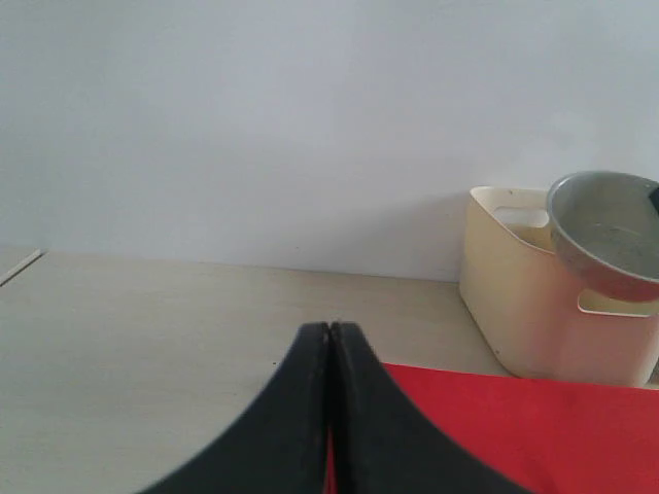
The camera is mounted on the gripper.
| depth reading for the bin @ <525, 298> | 0.500 m |
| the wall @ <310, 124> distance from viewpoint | 0.640 m |
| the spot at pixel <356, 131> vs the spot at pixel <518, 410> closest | The spot at pixel <518, 410> |
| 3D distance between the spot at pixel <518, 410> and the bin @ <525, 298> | 0.104 m |
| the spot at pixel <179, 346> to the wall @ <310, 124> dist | 0.307 m |
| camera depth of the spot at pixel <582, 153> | 0.658 m |
